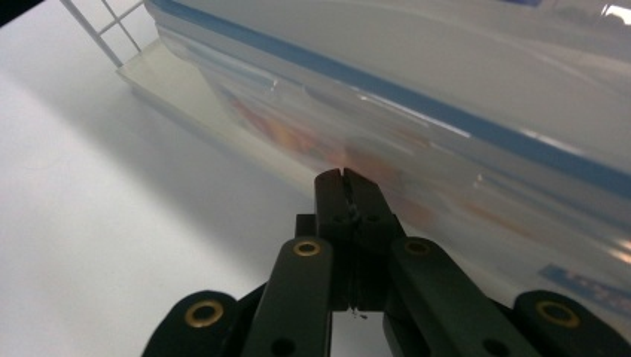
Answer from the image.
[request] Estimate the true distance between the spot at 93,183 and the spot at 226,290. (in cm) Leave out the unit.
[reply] 10.6
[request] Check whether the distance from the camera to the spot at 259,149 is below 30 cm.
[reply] yes
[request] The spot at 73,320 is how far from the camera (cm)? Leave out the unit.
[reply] 14.0
